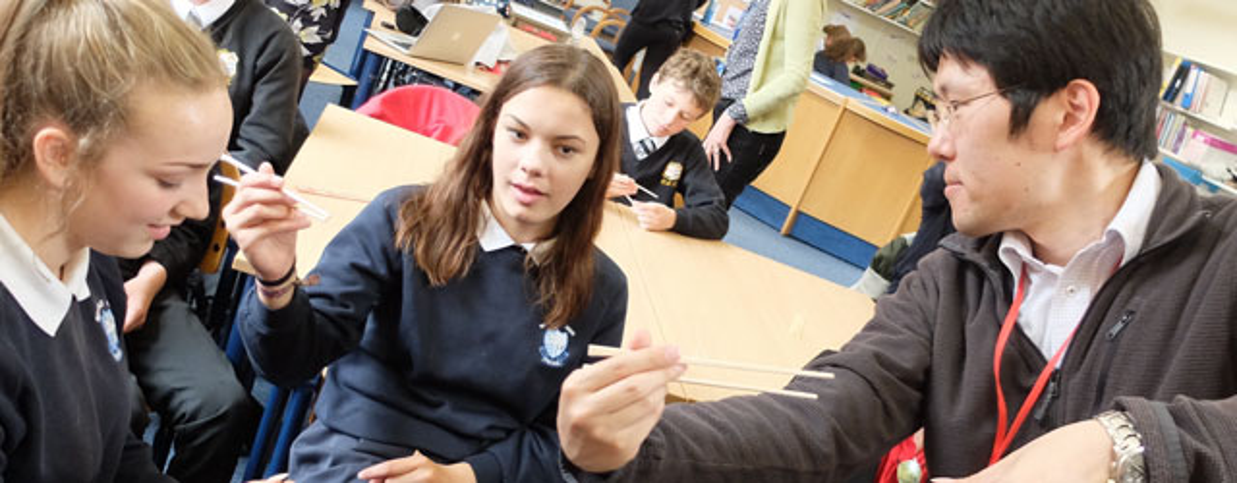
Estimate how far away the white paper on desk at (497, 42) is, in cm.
394.2
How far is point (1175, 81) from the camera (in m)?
6.805
